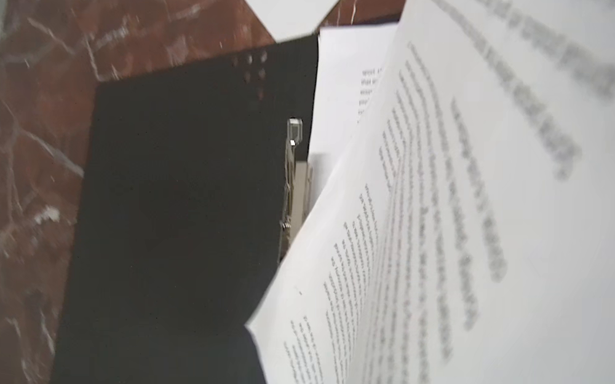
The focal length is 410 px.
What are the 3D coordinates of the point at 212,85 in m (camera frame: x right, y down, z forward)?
(-0.078, -0.084, 0.364)

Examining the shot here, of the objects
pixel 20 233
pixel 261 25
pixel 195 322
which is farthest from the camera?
pixel 20 233

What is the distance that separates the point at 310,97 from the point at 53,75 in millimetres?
378

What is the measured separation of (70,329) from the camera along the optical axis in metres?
0.412

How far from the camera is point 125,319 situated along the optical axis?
1.218ft

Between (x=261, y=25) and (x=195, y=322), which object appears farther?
(x=261, y=25)

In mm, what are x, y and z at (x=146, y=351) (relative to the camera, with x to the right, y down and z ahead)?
(-127, 121, 349)

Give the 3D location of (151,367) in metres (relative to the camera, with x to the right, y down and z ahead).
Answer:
(-0.121, 0.130, 0.342)

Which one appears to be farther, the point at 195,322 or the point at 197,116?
the point at 197,116

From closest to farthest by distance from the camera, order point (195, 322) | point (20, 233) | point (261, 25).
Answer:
point (195, 322), point (261, 25), point (20, 233)

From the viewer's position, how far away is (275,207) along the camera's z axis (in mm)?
301

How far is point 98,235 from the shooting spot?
0.414 m

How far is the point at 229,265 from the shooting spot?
0.316m

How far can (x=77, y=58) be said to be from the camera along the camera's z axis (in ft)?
1.645

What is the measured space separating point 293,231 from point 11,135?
0.460m

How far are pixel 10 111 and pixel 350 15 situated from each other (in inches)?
19.13

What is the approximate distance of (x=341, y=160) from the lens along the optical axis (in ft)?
0.887

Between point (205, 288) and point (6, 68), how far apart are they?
0.474 meters

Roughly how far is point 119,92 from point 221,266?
223 mm

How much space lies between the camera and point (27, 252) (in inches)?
18.98

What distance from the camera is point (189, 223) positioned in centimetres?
34.8

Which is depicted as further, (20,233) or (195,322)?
(20,233)

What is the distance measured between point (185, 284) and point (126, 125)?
171 millimetres
